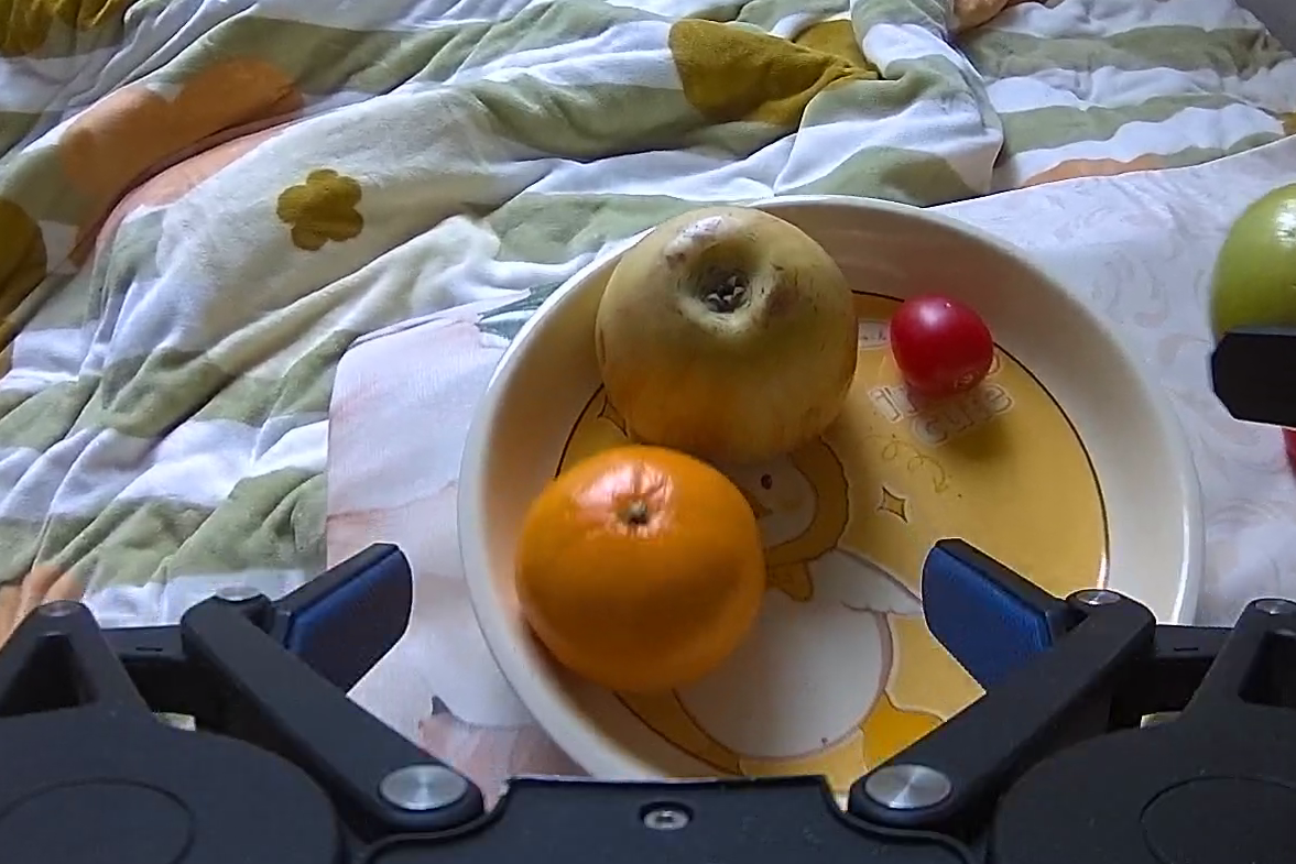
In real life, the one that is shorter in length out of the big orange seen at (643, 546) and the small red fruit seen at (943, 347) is the small red fruit.
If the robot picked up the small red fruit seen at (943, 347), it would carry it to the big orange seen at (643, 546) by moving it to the left in the frame.
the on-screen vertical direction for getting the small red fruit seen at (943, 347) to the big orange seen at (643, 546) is down
